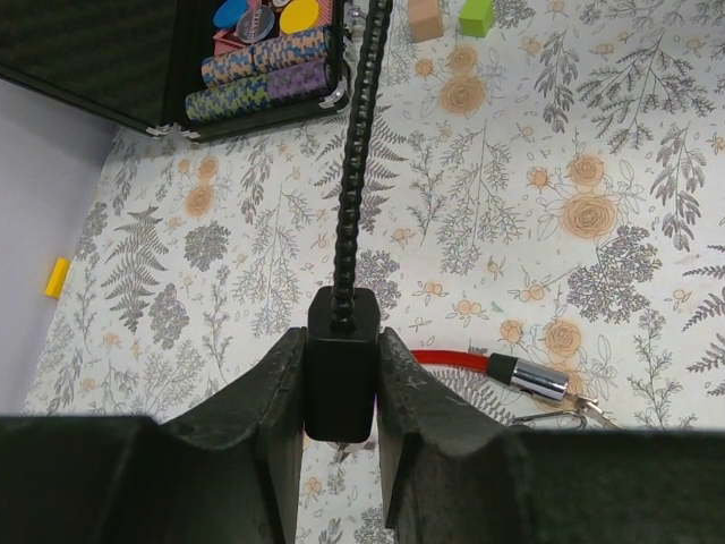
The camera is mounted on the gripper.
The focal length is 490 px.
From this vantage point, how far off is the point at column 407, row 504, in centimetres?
Close to 7.6 cm.
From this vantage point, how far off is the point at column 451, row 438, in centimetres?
Close to 6.8 cm.
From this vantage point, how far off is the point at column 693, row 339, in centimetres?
Close to 36.5 cm.
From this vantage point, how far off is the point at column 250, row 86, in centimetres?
Close to 52.3 cm.
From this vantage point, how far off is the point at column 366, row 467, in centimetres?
Close to 42.1 cm.
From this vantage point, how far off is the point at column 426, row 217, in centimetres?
Close to 46.4 cm.
